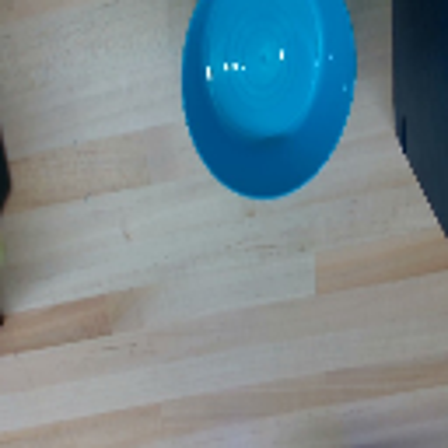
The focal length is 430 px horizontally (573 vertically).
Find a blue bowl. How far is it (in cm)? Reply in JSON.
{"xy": [271, 92], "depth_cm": 31.3}
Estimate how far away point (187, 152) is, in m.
0.32
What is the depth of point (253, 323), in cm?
37.8
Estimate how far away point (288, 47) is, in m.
0.30
